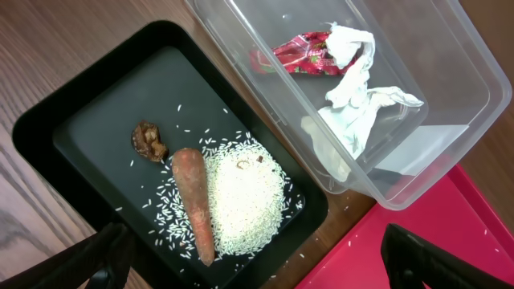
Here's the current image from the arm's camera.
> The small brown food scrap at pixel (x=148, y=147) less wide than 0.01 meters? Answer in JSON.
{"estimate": false}
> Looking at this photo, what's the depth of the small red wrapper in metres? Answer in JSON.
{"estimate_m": 0.307}
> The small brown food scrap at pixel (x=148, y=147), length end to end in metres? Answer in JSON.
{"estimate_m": 0.041}
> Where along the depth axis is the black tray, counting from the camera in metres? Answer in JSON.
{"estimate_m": 0.287}
